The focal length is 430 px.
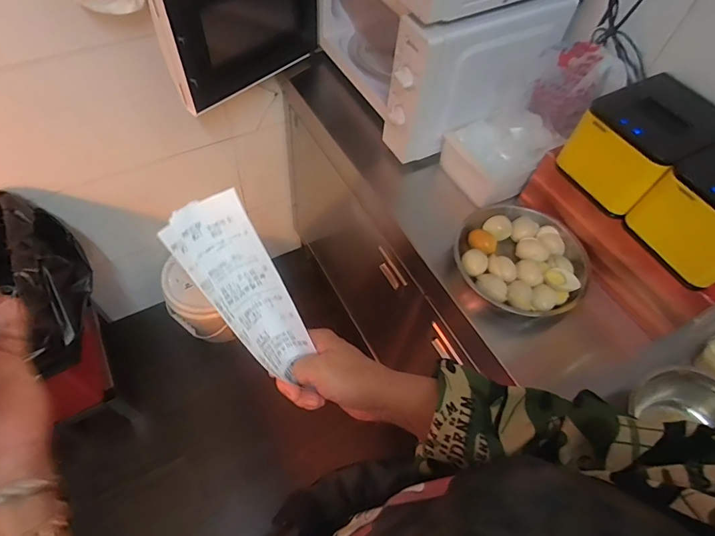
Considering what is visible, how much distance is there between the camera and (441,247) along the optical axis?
0.730m

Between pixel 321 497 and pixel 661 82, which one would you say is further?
pixel 661 82

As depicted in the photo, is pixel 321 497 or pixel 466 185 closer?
pixel 321 497

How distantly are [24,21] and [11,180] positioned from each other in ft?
1.203

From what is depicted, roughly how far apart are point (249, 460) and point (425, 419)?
47.64 inches

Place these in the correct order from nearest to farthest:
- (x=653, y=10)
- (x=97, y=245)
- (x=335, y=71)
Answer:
(x=653, y=10) < (x=335, y=71) < (x=97, y=245)

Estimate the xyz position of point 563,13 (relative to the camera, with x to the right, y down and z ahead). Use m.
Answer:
(0.355, -0.440, 0.762)

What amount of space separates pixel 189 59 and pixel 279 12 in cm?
29.3

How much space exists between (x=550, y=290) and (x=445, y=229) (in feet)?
0.649

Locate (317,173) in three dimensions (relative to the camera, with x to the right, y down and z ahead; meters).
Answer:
(-0.130, -0.302, 1.365)

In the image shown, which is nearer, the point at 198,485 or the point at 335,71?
the point at 335,71

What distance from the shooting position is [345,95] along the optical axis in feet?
3.388

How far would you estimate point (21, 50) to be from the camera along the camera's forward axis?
0.830m

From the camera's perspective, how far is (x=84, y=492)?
4.069 ft

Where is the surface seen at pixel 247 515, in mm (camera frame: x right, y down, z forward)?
(-346, 773, 1332)

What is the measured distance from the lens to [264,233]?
1657 millimetres

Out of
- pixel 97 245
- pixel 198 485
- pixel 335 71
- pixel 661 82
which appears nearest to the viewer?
pixel 661 82

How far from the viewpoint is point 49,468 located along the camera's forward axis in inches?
9.15

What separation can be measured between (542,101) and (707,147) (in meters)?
0.275

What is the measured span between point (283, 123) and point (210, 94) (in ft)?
1.361

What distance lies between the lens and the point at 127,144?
3.532 feet

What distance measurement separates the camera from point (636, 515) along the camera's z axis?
225 mm

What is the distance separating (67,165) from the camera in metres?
1.048
